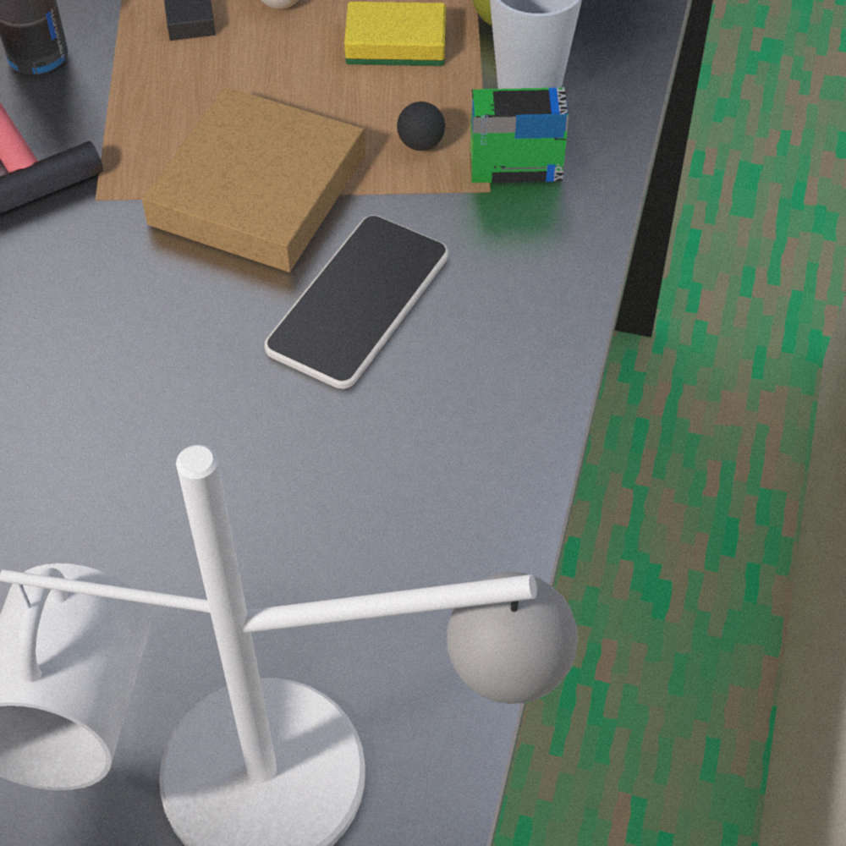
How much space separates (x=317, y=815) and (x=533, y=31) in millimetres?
642

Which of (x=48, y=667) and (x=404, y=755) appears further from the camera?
(x=404, y=755)

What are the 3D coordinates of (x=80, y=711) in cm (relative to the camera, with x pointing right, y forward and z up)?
(-18.2, 83.6, -15.3)

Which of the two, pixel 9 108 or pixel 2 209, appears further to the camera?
pixel 9 108

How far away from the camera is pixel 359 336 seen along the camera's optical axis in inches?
46.29

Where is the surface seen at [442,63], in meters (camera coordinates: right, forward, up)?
(0.016, 1.357, 0.309)

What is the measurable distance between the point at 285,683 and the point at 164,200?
1.382ft

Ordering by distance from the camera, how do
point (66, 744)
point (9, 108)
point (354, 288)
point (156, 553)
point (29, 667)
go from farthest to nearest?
1. point (9, 108)
2. point (354, 288)
3. point (156, 553)
4. point (66, 744)
5. point (29, 667)

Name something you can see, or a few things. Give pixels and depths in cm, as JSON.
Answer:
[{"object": "mug", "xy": [67, 678], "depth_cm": 84.2}, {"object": "phone", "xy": [356, 301], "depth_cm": 119.6}]

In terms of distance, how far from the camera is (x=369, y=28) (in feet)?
4.433

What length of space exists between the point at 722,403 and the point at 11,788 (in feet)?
4.899

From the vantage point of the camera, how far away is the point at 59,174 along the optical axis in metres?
1.257

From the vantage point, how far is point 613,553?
2131 millimetres

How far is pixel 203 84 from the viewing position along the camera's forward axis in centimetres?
134.8

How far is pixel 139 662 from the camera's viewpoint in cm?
90.1

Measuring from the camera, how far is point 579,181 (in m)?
1.280

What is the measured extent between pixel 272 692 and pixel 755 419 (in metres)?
1.397

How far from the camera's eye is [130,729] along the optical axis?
100.0 cm
